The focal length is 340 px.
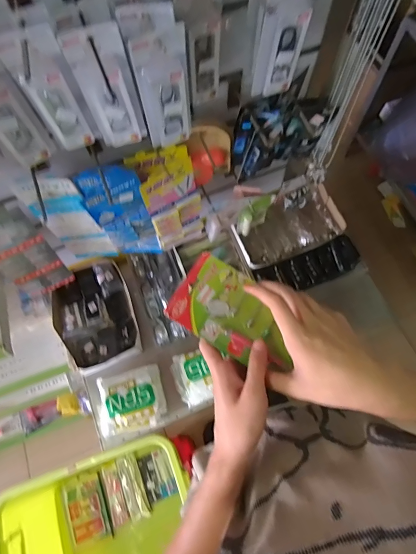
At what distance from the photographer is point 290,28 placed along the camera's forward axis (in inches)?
15.55

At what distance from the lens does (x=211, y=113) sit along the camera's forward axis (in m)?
0.603

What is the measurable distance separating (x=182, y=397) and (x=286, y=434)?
0.437 meters

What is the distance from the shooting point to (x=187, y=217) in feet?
2.217

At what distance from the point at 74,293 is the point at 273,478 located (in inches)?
28.07

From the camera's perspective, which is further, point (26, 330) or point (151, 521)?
point (151, 521)

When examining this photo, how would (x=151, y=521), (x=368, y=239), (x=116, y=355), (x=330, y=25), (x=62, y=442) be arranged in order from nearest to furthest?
(x=330, y=25) < (x=116, y=355) < (x=151, y=521) < (x=62, y=442) < (x=368, y=239)

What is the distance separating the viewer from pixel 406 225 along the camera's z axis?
1.792m

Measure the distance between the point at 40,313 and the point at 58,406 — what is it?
700 millimetres

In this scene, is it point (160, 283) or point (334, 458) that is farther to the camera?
point (160, 283)

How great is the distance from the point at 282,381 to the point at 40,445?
61.88 inches

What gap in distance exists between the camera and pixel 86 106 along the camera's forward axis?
0.405m

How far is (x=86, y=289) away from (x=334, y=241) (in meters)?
0.667

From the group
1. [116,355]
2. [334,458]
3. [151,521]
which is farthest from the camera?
[151,521]

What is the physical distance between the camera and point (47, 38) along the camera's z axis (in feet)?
1.103

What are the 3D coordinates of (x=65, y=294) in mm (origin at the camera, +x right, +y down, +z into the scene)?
(-387, 47, 908)

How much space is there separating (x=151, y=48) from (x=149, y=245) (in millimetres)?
467

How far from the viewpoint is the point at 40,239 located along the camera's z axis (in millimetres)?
612

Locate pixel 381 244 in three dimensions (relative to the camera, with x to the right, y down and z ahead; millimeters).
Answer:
(1038, -194, 2013)

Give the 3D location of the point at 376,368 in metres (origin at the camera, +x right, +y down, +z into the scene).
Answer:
(0.173, 0.094, 0.345)

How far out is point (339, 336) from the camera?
0.362 m

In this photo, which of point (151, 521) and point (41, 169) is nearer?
point (41, 169)

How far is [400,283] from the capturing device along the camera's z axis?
2.003 meters
